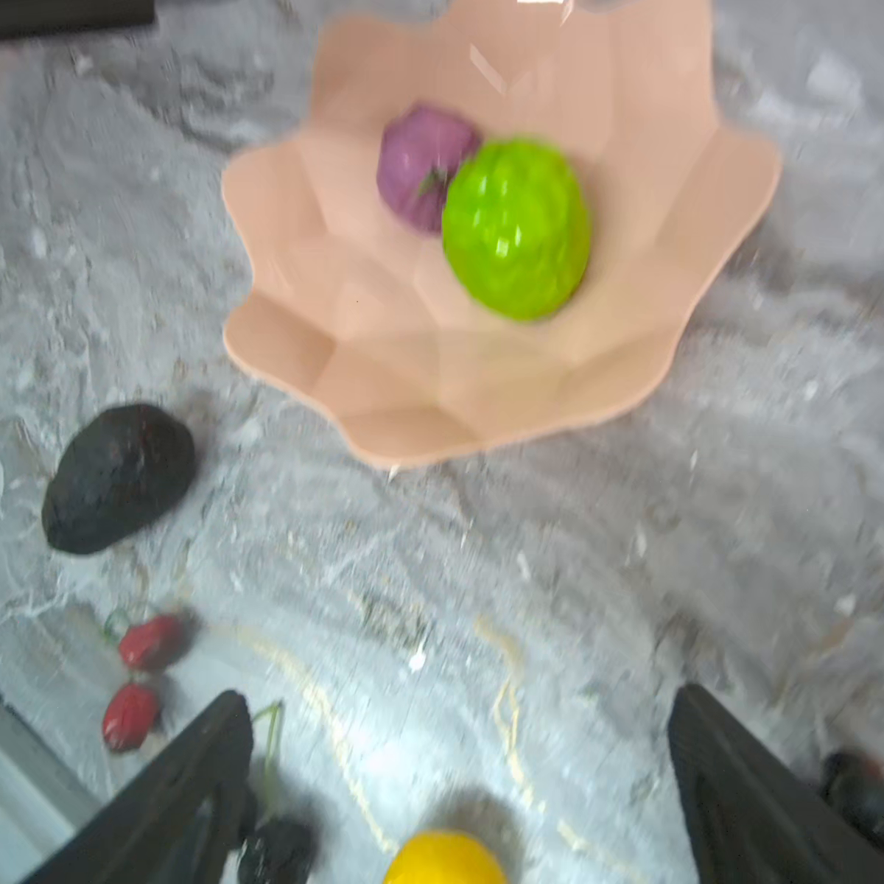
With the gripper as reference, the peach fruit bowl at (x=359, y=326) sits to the left.
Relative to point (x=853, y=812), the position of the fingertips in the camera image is higher.
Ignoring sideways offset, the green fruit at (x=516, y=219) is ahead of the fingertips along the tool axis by 15.7 centimetres.
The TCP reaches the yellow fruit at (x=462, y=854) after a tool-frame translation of 0.5 centimetres right, 13.3 centimetres down and 3.9 centimetres forward.
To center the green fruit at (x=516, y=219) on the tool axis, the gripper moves 2.8 centimetres right and 7.0 centimetres up.
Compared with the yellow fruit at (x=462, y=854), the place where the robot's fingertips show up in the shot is higher.
